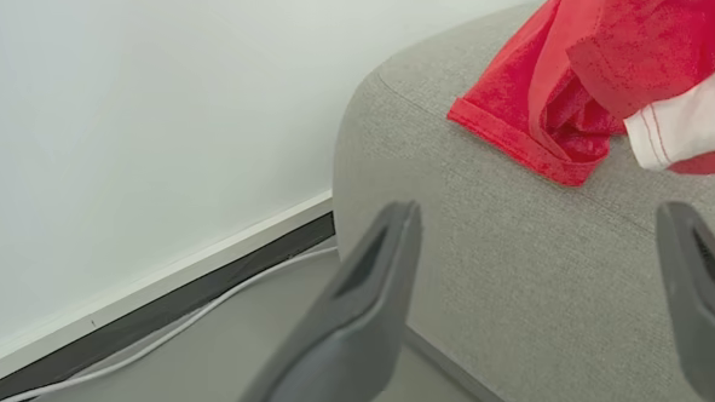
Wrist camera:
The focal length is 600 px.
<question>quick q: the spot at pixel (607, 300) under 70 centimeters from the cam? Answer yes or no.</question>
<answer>yes</answer>
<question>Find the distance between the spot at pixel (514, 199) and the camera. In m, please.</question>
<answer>0.394 meters</answer>
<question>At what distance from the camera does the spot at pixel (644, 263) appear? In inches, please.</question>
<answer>13.0 inches</answer>
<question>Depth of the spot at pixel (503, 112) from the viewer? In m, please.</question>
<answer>0.405 meters</answer>
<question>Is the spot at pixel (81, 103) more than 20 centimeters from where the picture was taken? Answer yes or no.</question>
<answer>yes</answer>
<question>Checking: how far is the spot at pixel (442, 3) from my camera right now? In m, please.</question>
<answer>0.724 meters</answer>
